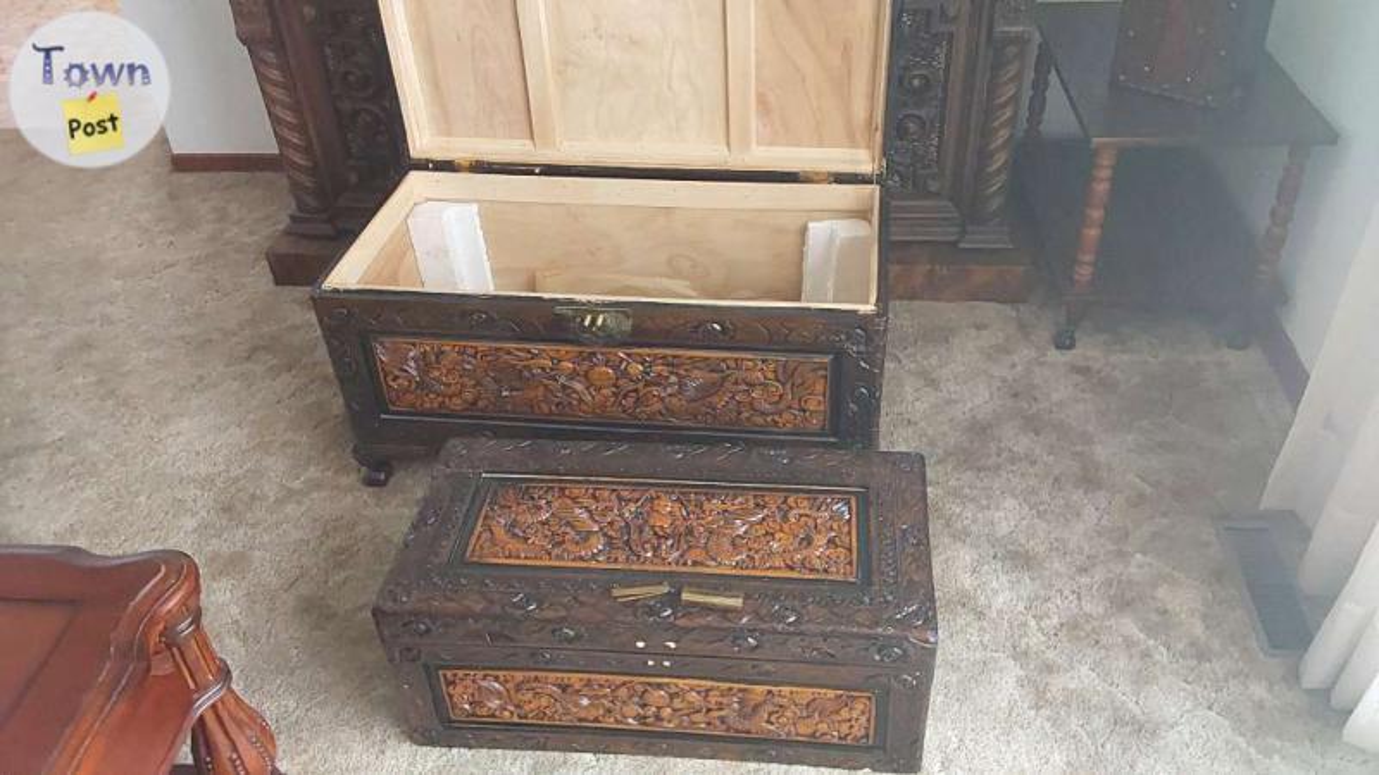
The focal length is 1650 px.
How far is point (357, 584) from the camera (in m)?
2.824
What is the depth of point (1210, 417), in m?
3.084
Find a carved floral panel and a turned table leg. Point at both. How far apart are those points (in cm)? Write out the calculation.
Carved floral panel: at (605, 383), depth ≈ 274.6 cm
Turned table leg: at (1088, 245), depth ≈ 312.8 cm
Offset across the image ≈ 93.4 cm
Depth offset = 312.8 - 274.6 = 38.2 cm
Distance = √(offset across the image² + depth offset²) = √(93.4² + 38.2²) = 100.9 cm
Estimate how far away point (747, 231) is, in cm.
305.2
